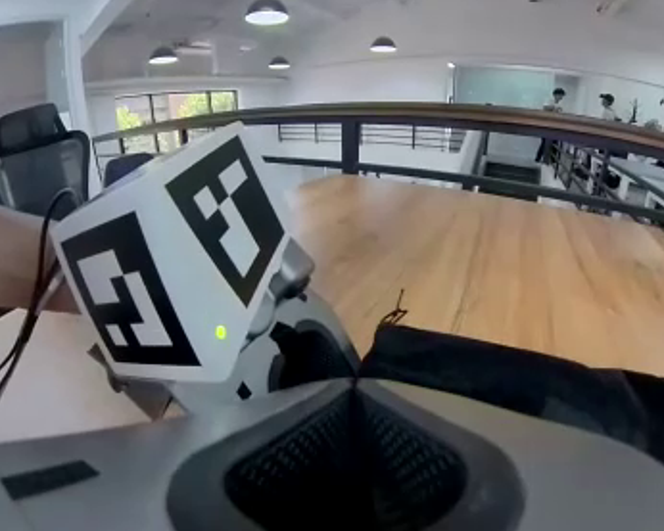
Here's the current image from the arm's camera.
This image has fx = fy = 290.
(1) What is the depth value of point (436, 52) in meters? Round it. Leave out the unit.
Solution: 4.7
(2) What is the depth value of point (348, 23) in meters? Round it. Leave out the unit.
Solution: 5.0
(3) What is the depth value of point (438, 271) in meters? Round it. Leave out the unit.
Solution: 0.4
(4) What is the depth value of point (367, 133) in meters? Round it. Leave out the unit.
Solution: 6.5
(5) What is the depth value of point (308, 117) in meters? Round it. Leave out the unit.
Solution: 1.1
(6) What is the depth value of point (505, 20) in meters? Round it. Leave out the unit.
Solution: 3.7
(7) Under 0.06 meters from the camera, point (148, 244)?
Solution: No
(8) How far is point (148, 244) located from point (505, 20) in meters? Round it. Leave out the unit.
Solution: 6.6
